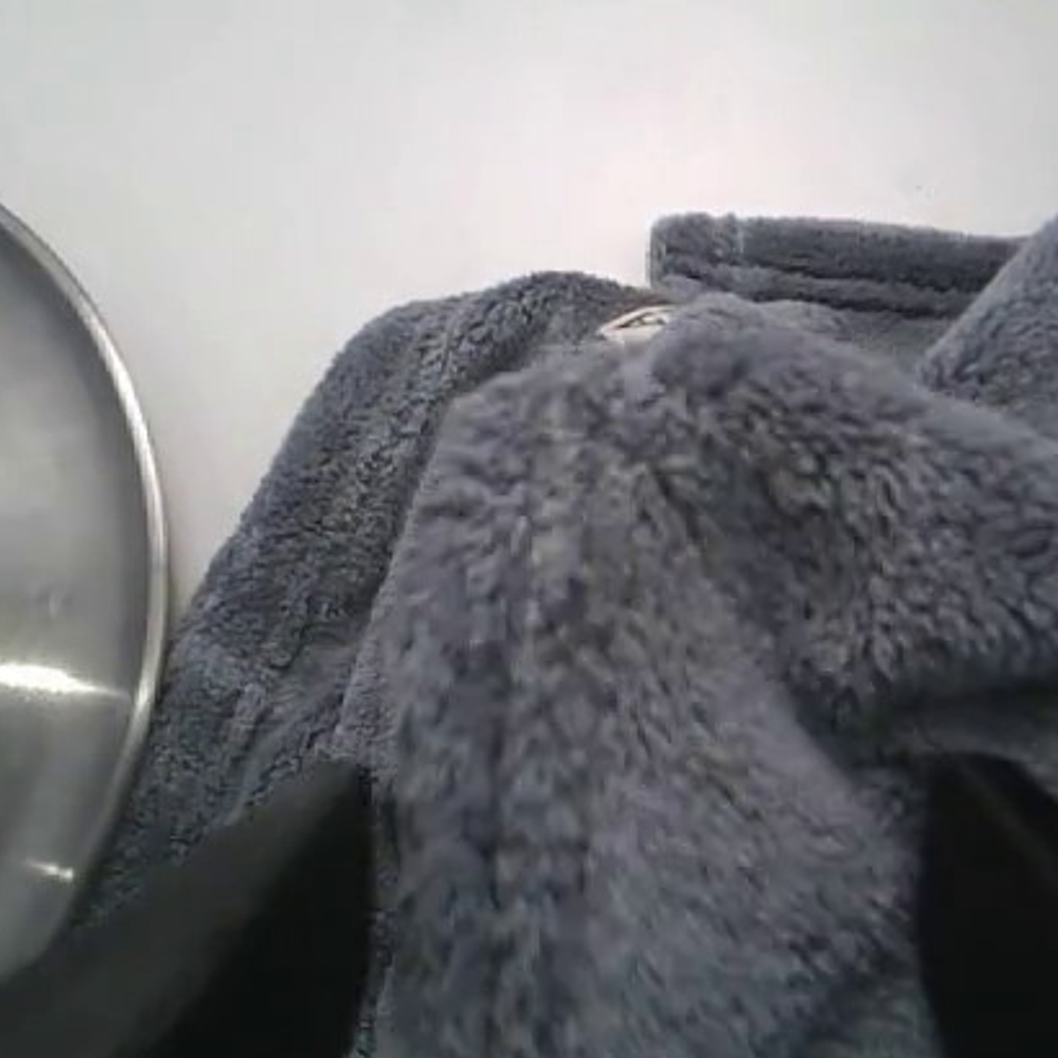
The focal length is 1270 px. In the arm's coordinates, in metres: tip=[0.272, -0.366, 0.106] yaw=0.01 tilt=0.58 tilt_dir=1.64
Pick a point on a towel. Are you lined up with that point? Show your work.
Towel: at (648, 618)
Spot straight below the gripper: (658, 900)
Offset right in the picture ≈ -0.001 m
Offset up in the picture ≈ 0.026 m
Picture right, in the arm's axes = (cos(yaw), sin(yaw)) = (cos(0.01), sin(0.01)) = (1.000, 0.010)
Picture up, in the arm's axes = (-sin(yaw), cos(yaw)) = (-0.010, 1.000)
Move = offset right × picture right + offset up × picture up = -0.001 × (1.000, 0.010) + 0.026 × (-0.010, 1.000) = (-0.001, 0.026) m
Goal = tip + move = (0.272, -0.366) + (-0.001, 0.026) = (0.271, -0.340) m
Length of the move = √((-0.001)² + 0.026²) = 0.026 m
Lined up (within 0.02 m)? 0.026 ≥ 0.02, so no
